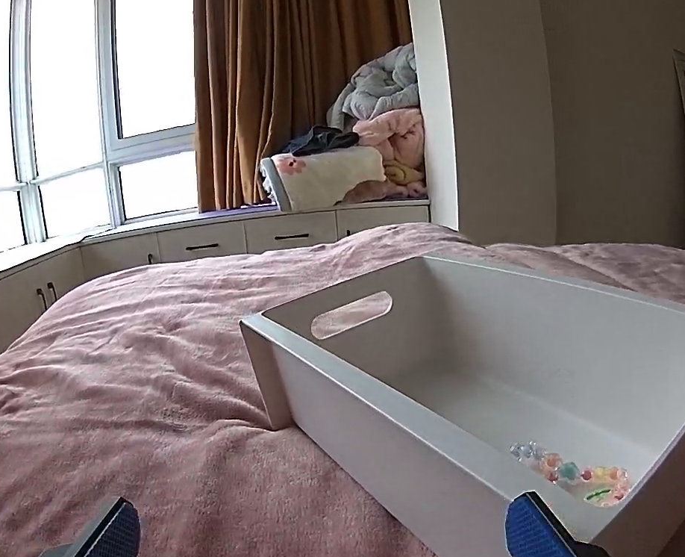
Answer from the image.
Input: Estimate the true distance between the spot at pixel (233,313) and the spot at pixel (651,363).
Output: 50.5 centimetres
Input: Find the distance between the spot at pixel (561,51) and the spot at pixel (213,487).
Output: 188.3 centimetres
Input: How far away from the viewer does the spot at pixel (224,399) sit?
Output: 38.4 centimetres
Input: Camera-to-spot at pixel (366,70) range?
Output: 206.5 centimetres
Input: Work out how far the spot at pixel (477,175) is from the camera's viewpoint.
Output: 148.6 centimetres
